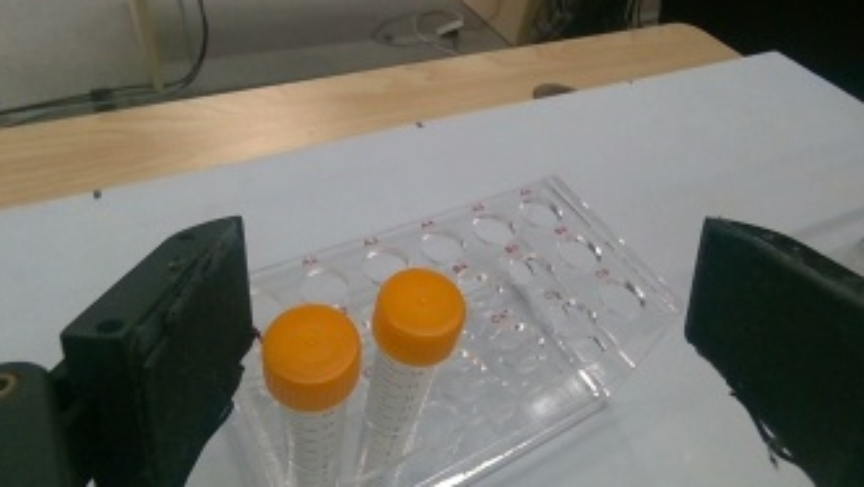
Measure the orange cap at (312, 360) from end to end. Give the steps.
Actual span ≈ 2.2 cm
Opposite edges: (312, 306), (312, 410)
Span in the image = 410 − 306 = 104 px
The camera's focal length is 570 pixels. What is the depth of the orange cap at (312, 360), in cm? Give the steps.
Distance = focal length × actual span / span in the image = 570 × 2.2 / 104 = 12.1 cm
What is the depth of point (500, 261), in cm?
21.2
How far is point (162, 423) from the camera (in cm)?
6.9
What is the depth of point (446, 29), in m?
1.99
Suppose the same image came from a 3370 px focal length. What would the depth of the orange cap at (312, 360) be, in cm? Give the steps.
Distance = focal length × actual span / span in the image = 3370 × 2.2 / 104 = 71.3 cm
